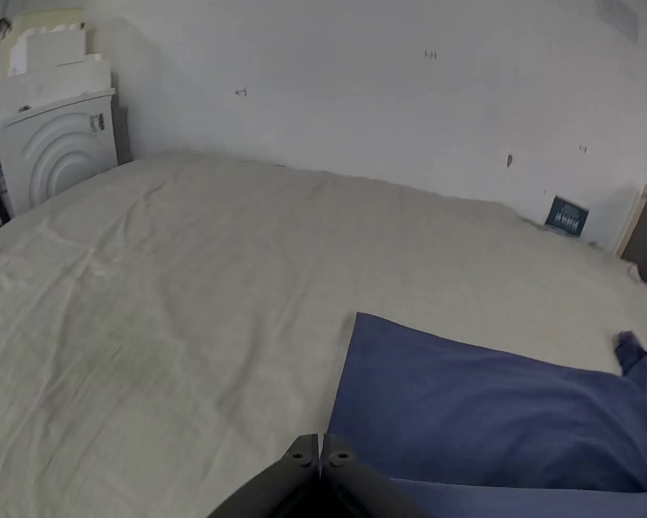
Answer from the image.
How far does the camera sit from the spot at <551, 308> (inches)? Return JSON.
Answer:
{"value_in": 16.2}
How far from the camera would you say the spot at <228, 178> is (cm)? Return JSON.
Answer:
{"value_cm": 80.3}
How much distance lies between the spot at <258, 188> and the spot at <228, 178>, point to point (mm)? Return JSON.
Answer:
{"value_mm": 135}
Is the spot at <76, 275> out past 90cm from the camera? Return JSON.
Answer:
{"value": false}
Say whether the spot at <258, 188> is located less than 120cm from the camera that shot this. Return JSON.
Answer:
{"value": true}
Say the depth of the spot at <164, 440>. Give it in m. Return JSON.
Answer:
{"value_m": 0.196}
